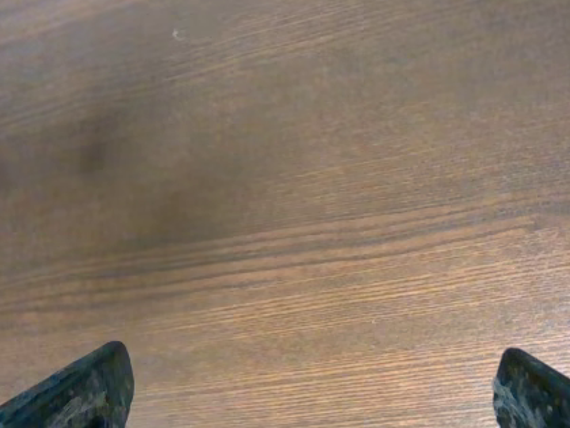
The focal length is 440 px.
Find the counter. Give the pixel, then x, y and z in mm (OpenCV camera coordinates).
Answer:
(334,135), at (37, -58, 324)

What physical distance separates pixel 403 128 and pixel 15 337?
13.19 inches

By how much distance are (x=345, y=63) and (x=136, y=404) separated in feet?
0.955

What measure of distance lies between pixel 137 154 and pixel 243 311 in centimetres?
15.9

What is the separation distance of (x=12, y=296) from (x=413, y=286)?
31.1 centimetres

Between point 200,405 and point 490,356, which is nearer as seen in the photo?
point 490,356

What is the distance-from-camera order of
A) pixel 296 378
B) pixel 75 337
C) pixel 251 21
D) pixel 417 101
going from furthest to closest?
pixel 251 21
pixel 75 337
pixel 417 101
pixel 296 378

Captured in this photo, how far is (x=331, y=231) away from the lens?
30.6 centimetres

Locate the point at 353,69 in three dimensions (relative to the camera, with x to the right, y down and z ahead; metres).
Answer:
(0.053, -0.110, 0.334)

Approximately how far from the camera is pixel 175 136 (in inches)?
14.27

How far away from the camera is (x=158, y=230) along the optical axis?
34.4 cm

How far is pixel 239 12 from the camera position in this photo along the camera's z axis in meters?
0.377

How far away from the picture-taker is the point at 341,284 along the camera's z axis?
29.5 cm

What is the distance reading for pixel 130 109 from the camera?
382mm

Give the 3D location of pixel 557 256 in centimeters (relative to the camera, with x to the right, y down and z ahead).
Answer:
(17.0, 2.6, 26.2)

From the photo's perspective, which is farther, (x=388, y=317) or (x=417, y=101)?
(x=417, y=101)

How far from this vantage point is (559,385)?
7.3 centimetres

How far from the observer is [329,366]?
0.930 ft
